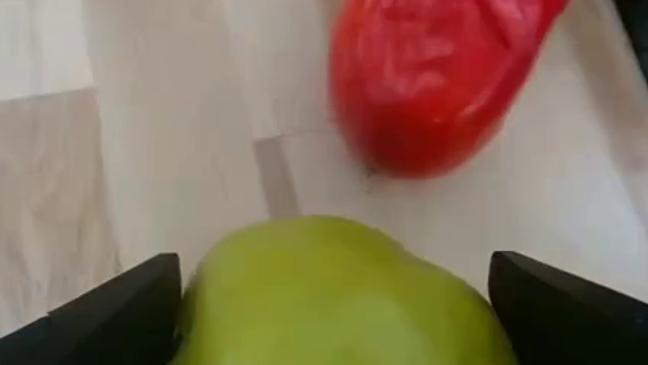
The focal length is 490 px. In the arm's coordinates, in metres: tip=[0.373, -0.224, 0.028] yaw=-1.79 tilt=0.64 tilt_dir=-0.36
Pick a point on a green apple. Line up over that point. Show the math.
Green apple: at (341, 344)
Where the gripper would land: (342, 274)
Offset right in the picture: about -0.006 m
Offset up in the picture: about -0.015 m
Picture right, in the arm's axes = (cos(yaw), sin(yaw)) = (cos(-1.79), sin(-1.79)) = (-0.217, -0.976)
Picture up, in the arm's axes = (-sin(yaw), cos(yaw)) = (0.976, -0.217)
Move = offset right * picture right + offset up * picture up = -0.006 * (-0.217, -0.976) + (-0.015) * (0.976, -0.217) = (-0.013, 0.009) m
New position = tip + move = (0.373, -0.224) + (-0.013, 0.009) = (0.360, -0.215) m
Distance to move = sqrt((-0.013)^2 + 0.009^2) = 0.016 m
Lined up to begin with (within 0.02 m)? 0.016 < 0.02, so yes
